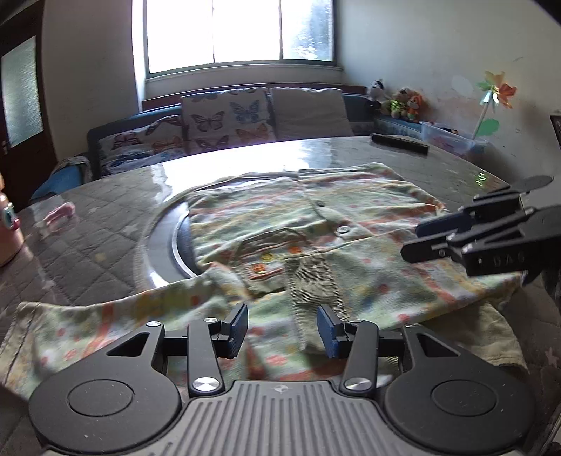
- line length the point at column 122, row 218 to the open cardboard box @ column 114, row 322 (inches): Not in the image
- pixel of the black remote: column 400, row 144
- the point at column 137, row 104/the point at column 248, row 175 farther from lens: point at column 137, row 104
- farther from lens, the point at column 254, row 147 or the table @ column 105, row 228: point at column 254, row 147
